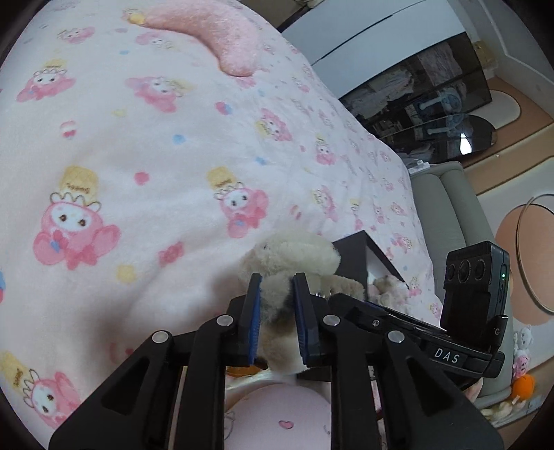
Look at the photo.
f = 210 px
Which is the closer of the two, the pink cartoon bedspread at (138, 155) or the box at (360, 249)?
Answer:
Of the pink cartoon bedspread at (138, 155) and the box at (360, 249), nearest the camera position is the pink cartoon bedspread.
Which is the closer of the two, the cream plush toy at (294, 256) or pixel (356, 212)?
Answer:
Of the cream plush toy at (294, 256) and pixel (356, 212), nearest the camera position is the cream plush toy at (294, 256).
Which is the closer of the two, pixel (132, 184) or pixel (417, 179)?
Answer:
Of pixel (132, 184) and pixel (417, 179), nearest the camera position is pixel (132, 184).
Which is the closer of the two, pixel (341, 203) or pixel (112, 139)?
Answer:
Of pixel (341, 203) and pixel (112, 139), nearest the camera position is pixel (112, 139).
